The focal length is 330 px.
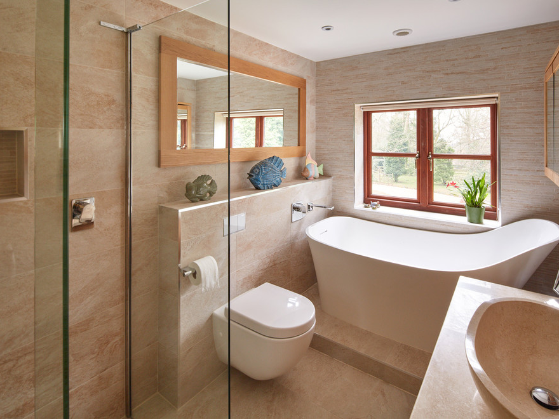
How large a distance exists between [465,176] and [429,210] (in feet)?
1.51

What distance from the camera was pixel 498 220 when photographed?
3.01m

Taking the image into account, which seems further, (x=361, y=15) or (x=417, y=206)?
(x=417, y=206)

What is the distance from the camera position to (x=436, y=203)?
347cm

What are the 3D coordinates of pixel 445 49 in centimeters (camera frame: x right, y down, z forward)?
(148, -142, 301)

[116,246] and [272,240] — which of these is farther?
[272,240]

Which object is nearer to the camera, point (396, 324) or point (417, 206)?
point (396, 324)

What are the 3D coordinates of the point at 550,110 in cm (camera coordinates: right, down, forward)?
(172, -63, 217)

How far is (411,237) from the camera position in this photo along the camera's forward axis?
330cm

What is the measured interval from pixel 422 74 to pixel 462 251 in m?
1.67

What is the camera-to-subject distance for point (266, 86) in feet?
9.84

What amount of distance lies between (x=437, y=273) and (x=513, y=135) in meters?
1.41

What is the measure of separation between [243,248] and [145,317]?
101 cm

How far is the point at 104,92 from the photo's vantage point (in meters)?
1.61

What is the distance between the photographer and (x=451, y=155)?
3328mm

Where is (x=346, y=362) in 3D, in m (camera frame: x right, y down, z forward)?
(0.50, 1.15, 2.50)

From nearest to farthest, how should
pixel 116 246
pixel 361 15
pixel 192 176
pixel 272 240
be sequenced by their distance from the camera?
pixel 192 176 → pixel 116 246 → pixel 361 15 → pixel 272 240

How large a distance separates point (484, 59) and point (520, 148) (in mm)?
805

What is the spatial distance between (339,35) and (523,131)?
169 cm

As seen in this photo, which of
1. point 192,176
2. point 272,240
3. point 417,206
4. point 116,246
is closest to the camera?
point 192,176

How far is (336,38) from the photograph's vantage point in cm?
291

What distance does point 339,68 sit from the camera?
3.57 metres

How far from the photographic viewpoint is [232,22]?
2481mm
